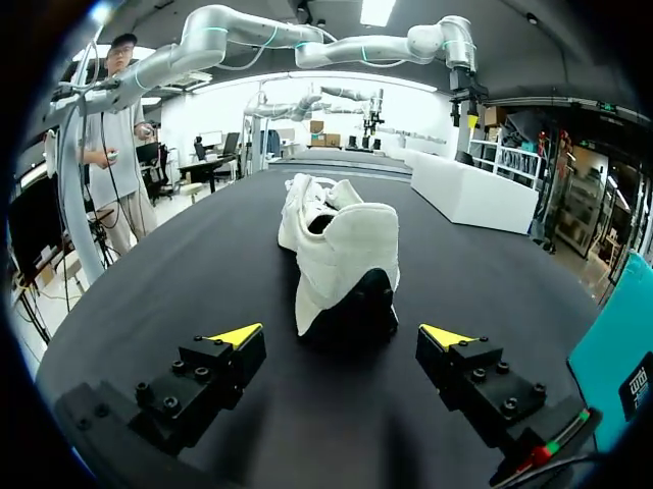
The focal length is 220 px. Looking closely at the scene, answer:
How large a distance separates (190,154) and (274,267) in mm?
5856

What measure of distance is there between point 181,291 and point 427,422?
10.97 inches

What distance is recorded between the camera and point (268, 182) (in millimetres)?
687

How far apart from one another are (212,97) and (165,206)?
313.8 centimetres

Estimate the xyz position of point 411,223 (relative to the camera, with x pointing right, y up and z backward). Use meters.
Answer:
(0.148, 0.057, -0.436)

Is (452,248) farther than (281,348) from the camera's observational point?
Yes

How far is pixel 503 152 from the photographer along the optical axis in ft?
8.93

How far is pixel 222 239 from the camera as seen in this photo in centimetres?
31.5

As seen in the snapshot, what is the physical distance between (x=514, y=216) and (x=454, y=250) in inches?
12.43

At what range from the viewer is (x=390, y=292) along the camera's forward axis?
138 mm

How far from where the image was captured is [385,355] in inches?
6.49

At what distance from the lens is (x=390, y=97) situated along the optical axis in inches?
145.12

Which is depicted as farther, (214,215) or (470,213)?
(470,213)

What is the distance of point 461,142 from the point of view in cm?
386.2

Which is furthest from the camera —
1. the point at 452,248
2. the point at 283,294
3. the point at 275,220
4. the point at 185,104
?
the point at 185,104

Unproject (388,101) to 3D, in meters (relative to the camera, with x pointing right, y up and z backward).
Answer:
(1.003, 3.225, -3.733)

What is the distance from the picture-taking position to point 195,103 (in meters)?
3.55
